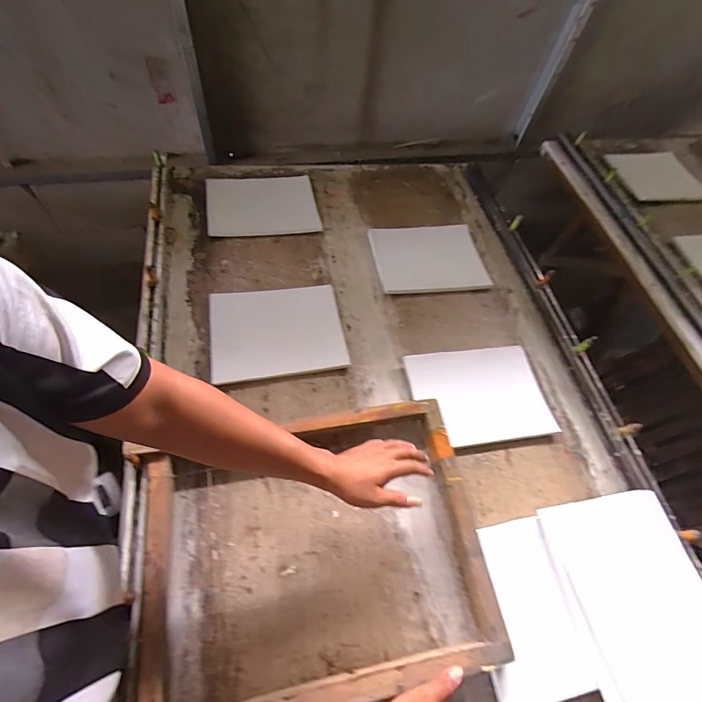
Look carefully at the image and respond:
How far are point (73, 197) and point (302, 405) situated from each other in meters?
1.043

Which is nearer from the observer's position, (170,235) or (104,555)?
(104,555)

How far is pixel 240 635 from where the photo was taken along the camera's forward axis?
550mm

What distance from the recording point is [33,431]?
368 millimetres

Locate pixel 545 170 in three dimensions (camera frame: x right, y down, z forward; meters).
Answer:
(0.758, -0.707, 1.486)

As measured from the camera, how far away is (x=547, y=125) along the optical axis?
1416 millimetres

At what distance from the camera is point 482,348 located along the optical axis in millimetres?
812

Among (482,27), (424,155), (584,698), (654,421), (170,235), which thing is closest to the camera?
(584,698)

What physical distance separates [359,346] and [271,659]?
1.760 feet

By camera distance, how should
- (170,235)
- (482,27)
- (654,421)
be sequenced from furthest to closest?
(654,421)
(482,27)
(170,235)

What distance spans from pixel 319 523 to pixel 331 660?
0.590 feet

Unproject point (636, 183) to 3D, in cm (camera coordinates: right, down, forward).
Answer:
(79.6, -46.7, 106.2)

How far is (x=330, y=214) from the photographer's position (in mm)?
964

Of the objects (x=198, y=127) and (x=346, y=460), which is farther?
(x=198, y=127)

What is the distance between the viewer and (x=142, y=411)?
1.311ft

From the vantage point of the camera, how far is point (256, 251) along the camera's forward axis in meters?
0.868

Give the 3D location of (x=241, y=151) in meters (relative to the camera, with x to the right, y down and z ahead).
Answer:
(-0.363, -0.657, 1.250)

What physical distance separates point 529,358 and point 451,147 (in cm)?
95.8

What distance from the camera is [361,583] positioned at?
1.967ft

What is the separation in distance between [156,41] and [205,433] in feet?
3.500

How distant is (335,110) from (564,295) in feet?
3.801

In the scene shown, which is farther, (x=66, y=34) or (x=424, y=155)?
(x=424, y=155)

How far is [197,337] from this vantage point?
2.471 ft
